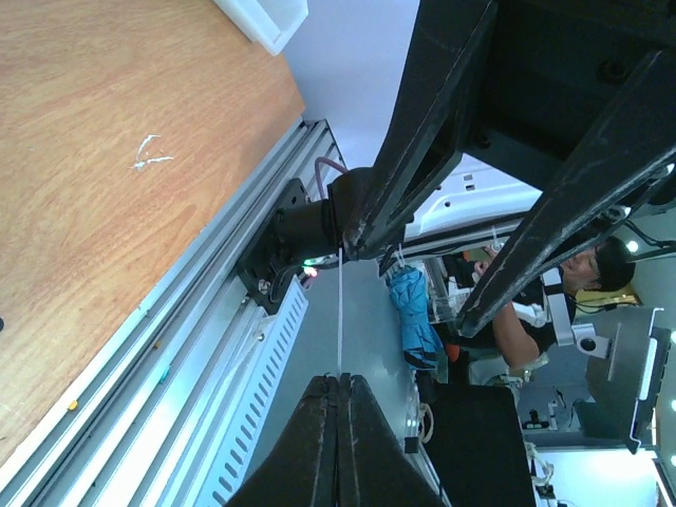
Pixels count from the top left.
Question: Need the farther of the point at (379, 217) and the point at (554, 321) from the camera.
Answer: The point at (554, 321)

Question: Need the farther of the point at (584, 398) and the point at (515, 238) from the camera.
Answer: The point at (584, 398)

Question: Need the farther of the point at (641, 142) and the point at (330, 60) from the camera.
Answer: The point at (330, 60)

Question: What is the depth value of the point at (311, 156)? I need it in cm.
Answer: Approx. 62.2cm

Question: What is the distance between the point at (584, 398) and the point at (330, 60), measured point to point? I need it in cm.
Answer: Approx. 370.1cm

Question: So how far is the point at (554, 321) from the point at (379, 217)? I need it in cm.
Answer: Approx. 76.0cm

